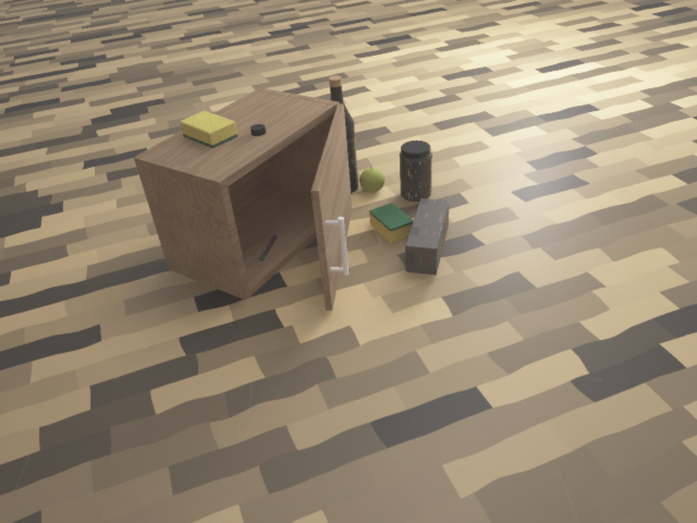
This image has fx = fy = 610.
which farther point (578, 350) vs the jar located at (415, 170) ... The jar located at (415, 170).
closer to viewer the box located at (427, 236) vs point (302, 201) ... The box located at (427, 236).
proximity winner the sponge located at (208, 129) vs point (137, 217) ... The sponge located at (208, 129).
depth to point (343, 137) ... 1.38 m.
